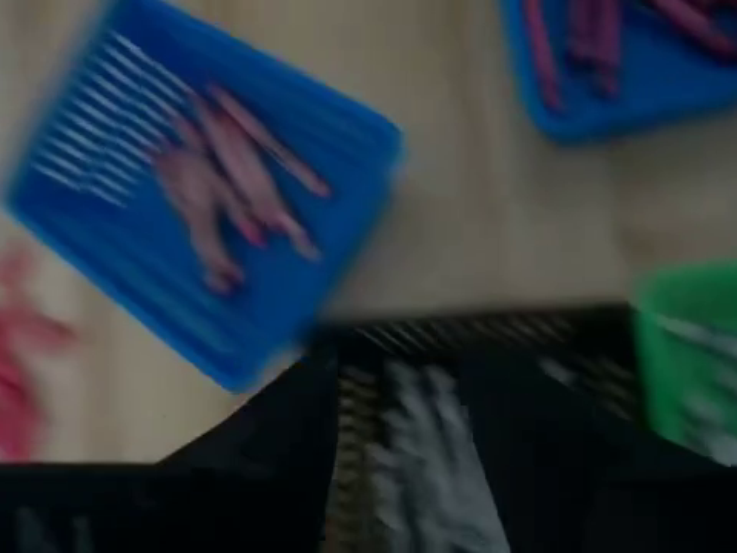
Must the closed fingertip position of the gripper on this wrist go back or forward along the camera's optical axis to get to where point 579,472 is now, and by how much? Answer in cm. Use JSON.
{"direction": "back", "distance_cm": 4.7}

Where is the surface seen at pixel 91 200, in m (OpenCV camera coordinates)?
(-0.141, -0.039, 0.250)

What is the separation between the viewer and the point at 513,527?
8.2cm

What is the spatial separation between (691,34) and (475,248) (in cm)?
11.9

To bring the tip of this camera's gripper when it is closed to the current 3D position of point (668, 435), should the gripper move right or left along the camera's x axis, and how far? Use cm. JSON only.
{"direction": "right", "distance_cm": 7.7}

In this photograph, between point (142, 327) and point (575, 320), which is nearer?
point (575, 320)

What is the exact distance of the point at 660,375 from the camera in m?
0.145

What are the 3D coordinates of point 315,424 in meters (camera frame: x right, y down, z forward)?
(-0.008, 0.022, 0.074)

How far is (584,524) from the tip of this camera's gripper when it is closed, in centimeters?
5.2

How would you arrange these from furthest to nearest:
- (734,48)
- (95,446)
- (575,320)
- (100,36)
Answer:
1. (95,446)
2. (100,36)
3. (734,48)
4. (575,320)

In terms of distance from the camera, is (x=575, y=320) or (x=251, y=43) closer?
(x=575, y=320)

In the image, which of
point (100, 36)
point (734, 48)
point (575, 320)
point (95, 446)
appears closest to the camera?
point (575, 320)

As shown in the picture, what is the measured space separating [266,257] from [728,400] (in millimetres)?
200

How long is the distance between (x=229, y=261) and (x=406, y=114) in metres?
0.109

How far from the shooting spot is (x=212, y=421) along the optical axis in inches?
9.60

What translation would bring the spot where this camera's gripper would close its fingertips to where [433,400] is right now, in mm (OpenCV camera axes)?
(18, 32, 101)

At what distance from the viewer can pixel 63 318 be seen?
27.3 centimetres

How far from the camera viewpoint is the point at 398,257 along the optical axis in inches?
8.99

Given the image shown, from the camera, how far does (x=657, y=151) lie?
0.672 feet

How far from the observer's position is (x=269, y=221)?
0.773 feet

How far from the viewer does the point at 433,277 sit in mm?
223

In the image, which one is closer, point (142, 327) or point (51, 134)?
point (51, 134)

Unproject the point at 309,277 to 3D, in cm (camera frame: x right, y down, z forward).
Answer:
(-2.8, 0.0, 23.4)

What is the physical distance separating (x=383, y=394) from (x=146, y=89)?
186 mm

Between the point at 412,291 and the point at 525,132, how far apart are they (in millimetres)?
86

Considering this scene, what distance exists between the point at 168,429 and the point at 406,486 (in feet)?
0.408

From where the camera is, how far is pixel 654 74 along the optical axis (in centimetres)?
20.6
